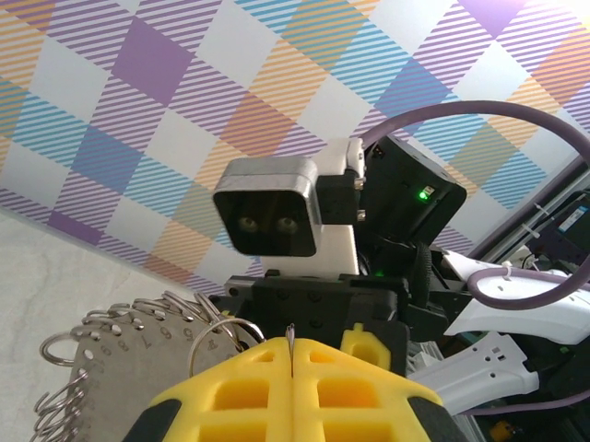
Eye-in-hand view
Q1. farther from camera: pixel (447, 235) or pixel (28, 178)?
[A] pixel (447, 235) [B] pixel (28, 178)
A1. A

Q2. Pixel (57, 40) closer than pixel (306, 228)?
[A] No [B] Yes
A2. A

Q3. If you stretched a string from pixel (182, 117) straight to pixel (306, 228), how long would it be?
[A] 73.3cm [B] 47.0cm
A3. B

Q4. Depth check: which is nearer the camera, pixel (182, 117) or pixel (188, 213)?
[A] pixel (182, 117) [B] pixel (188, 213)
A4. A

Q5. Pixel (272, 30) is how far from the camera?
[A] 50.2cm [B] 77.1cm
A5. A

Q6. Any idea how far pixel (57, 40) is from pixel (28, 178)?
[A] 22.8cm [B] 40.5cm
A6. A

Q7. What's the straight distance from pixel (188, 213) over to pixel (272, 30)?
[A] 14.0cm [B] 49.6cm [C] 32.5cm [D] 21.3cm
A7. C

